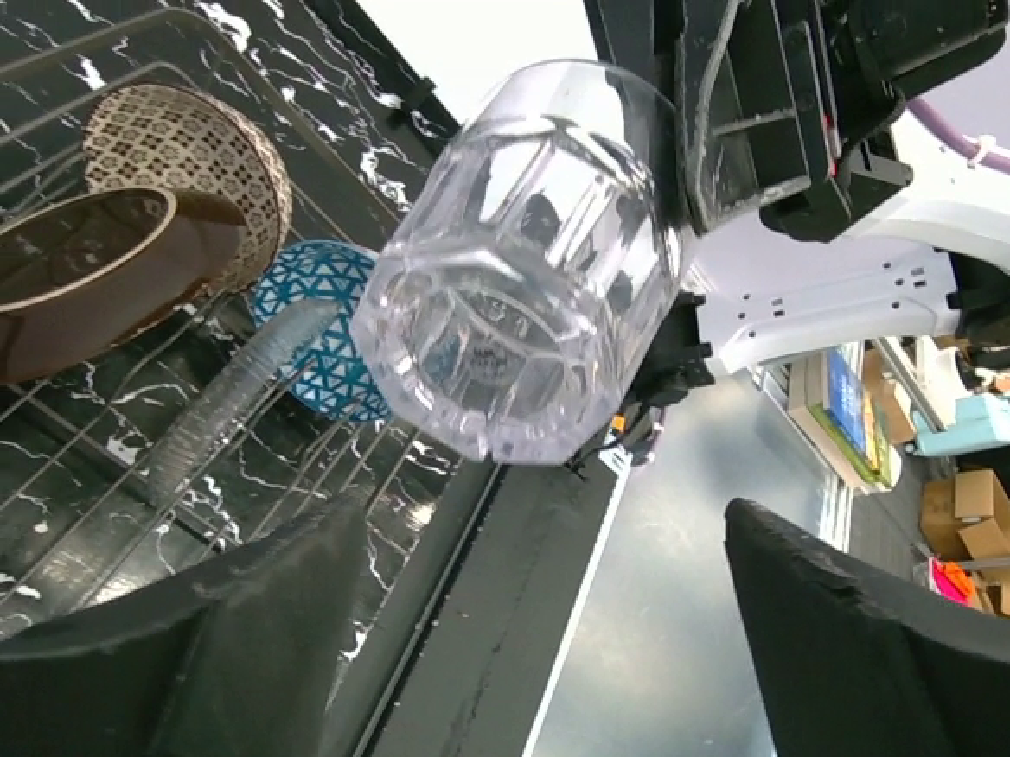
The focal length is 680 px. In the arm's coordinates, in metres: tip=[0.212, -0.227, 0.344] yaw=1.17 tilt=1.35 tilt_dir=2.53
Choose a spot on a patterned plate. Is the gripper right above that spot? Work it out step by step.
Patterned plate: pixel (151, 135)
Going straight down, the gripper lands at: (148, 623)
Error right in the image ≈ -0.073 m
Error up in the image ≈ 0.250 m
Image right, in the arm's axes = (cos(yaw), sin(yaw)) = (cos(1.17), sin(1.17)) = (0.390, 0.921)
Image up, in the arm's axes = (-sin(yaw), cos(yaw)) = (-0.921, 0.390)
Move = error right × image right + error up × image up = -0.073 × (0.390, 0.921) + 0.250 × (-0.921, 0.390) = (-0.259, 0.030) m
Goal = tip + move = (0.212, -0.227) + (-0.259, 0.030) = (-0.047, -0.197) m
Distance to move = √((-0.259)² + 0.030²) = 0.261 m
Lined up (within 0.02 m)? 0.261 ≥ 0.02, so no
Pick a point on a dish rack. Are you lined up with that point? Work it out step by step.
Dish rack: pixel (87, 538)
Going straight down, the gripper lands at: (148, 623)
Error right in the image ≈ -0.039 m
Error up in the image ≈ 0.041 m
Image right, in the arm's axes = (cos(yaw), sin(yaw)) = (cos(1.17), sin(1.17)) = (0.390, 0.921)
Image up, in the arm's axes = (-sin(yaw), cos(yaw)) = (-0.921, 0.390)
Move = error right × image right + error up × image up = -0.039 × (0.390, 0.921) + 0.041 × (-0.921, 0.390) = (-0.053, -0.020) m
Goal = tip + move = (0.212, -0.227) + (-0.053, -0.020) = (0.159, -0.247) m
Distance to move = √((-0.053)² + (-0.020)²) = 0.057 m
Lined up (within 0.02 m)? 0.057 ≥ 0.02, so no
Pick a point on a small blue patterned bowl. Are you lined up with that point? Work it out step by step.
Small blue patterned bowl: pixel (329, 270)
Going straight down, the gripper lands at: (148, 623)
Error right in the image ≈ 0.029 m
Error up in the image ≈ 0.196 m
Image right, in the arm's axes = (cos(yaw), sin(yaw)) = (cos(1.17), sin(1.17)) = (0.390, 0.921)
Image up, in the arm's axes = (-sin(yaw), cos(yaw)) = (-0.921, 0.390)
Move = error right × image right + error up × image up = 0.029 × (0.390, 0.921) + 0.196 × (-0.921, 0.390) = (-0.169, 0.103) m
Goal = tip + move = (0.212, -0.227) + (-0.169, 0.103) = (0.043, -0.124) m
Distance to move = √((-0.169)² + 0.103²) = 0.198 m
Lined up (within 0.02 m)? 0.198 ≥ 0.02, so no
